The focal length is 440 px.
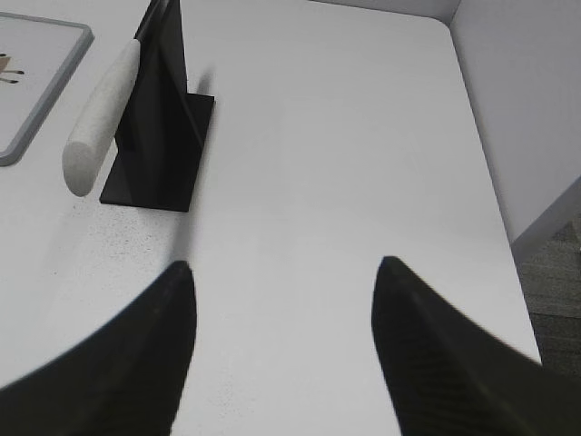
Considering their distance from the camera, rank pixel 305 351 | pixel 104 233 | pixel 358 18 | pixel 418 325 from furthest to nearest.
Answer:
pixel 358 18 → pixel 104 233 → pixel 305 351 → pixel 418 325

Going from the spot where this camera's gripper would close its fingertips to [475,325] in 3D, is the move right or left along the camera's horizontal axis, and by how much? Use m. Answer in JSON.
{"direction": "right", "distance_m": 0.036}

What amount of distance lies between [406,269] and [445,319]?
24 mm

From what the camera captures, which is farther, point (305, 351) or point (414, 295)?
point (305, 351)

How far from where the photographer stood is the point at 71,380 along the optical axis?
68 mm

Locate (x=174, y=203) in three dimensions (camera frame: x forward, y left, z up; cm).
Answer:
(40.6, 10.7, -0.2)

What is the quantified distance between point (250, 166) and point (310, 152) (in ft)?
0.220

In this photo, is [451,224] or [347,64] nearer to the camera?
[451,224]

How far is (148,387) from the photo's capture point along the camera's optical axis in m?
0.080

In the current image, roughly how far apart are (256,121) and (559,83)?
0.290 m

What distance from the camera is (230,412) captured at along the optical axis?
31.3 centimetres

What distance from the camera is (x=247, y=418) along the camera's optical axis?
1.026ft

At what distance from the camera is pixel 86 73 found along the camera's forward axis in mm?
502

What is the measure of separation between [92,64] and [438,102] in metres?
0.407

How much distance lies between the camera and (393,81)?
0.556 m

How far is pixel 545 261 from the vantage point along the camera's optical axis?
1283 mm

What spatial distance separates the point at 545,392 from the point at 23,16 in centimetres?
64.4

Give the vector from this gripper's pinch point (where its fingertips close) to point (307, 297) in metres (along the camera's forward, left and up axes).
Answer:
(0.250, -0.013, -0.055)

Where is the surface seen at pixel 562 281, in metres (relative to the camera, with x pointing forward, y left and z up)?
(1.249, -0.750, -0.222)

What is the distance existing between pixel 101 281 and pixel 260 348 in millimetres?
138

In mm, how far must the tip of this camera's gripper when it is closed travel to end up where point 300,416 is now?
234

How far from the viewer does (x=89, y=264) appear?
14.41 inches

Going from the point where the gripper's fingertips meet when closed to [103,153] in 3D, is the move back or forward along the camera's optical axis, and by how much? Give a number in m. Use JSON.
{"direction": "forward", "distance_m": 0.140}

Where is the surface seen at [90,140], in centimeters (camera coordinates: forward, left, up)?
(25.2, 11.4, 3.4)

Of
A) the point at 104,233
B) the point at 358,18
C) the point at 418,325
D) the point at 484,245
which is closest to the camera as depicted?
the point at 418,325

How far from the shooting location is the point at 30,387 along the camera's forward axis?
0.066 metres

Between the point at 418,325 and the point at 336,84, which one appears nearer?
the point at 418,325
